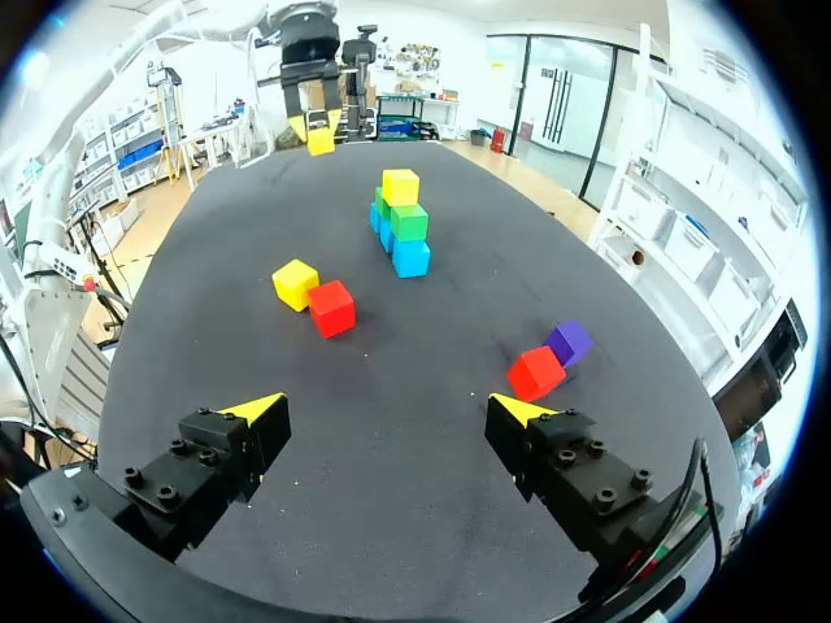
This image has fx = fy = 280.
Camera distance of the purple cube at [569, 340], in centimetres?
Approximately 19.6 centimetres.
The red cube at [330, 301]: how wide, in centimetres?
Best guess: 3.4 centimetres.
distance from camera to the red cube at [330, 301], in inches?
Depth: 8.1 inches.
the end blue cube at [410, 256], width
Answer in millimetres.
I'd put it at 36 millimetres.
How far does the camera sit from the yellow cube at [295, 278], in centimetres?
Roughly 22.2 centimetres.
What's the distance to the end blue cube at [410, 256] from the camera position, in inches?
10.4 inches from the camera.
